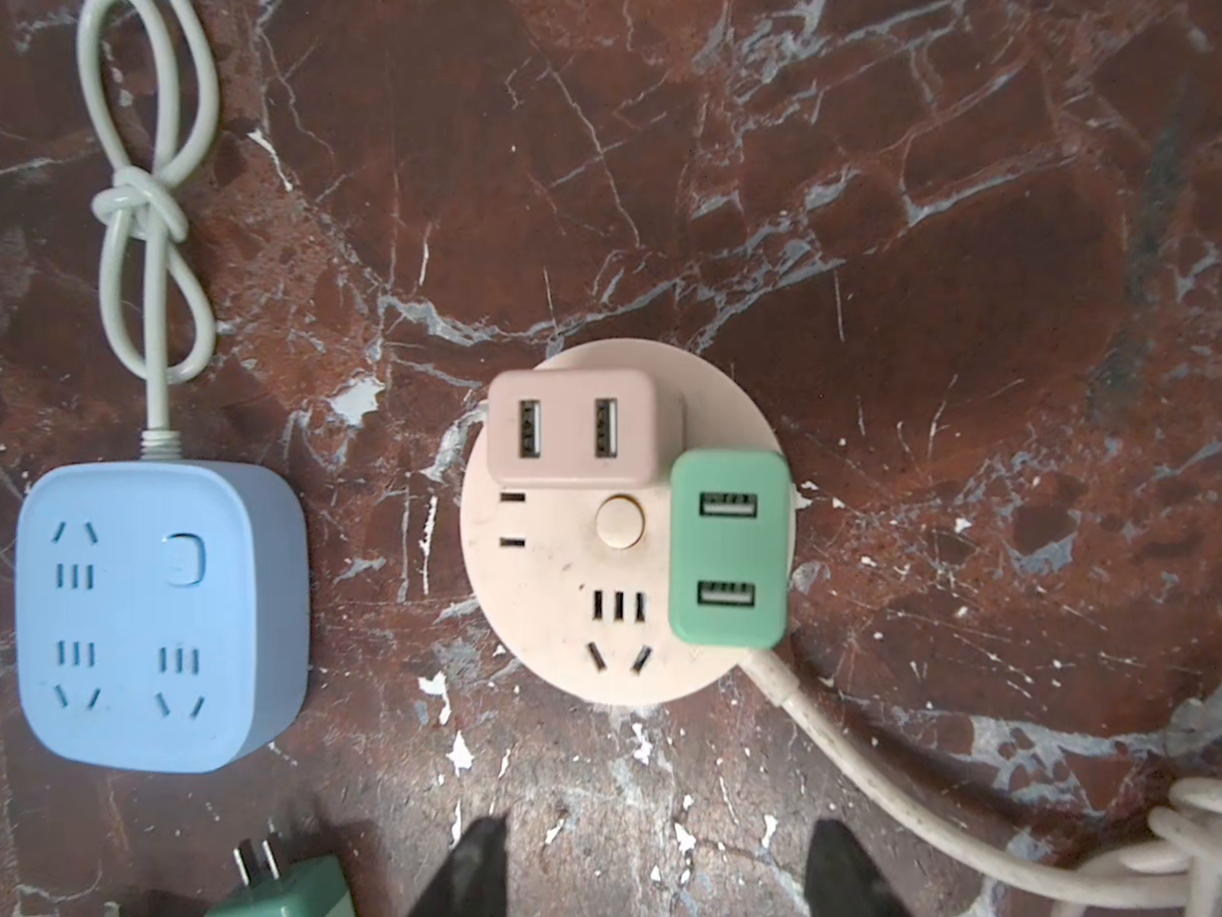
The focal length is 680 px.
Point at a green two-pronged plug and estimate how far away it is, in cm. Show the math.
Pixel: (729, 527)
Edges: (670, 546), (789, 550)
Apparent span = √((789 − 670)² + (550 − 546)²) = 119 px
Real span ≈ 2.6 cm
Depth = focal length × real span ÷ apparent span = 680 × 2.6 ÷ 119 = 14.9 cm
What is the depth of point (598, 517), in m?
0.198
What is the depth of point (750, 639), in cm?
14.6
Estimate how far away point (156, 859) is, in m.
0.265
